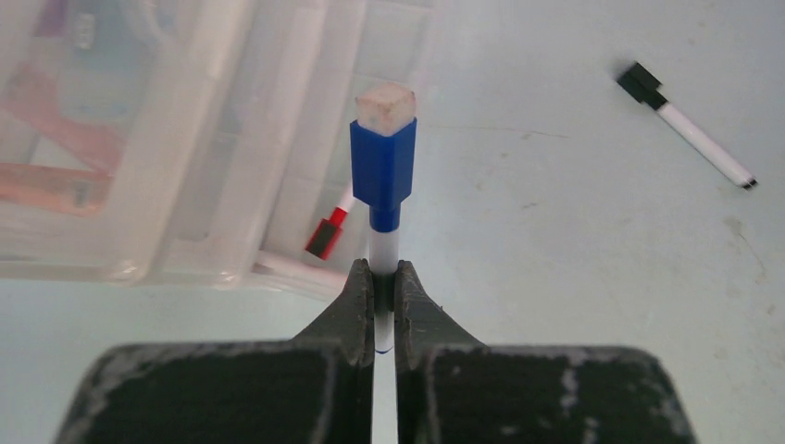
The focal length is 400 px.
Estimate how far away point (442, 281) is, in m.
0.26
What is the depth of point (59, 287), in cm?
28.7
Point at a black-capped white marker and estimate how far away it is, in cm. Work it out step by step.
Pixel: (636, 80)
Endpoints: (626, 71), (754, 187)
Size in pixels = √((754 − 626)² + (187 − 71)²) = 173 px
Real size ≈ 10.4 cm
Distance = focal length × real size / size in pixels = 400 × 10.4 / 173 = 24.0 cm
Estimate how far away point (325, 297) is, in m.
0.26
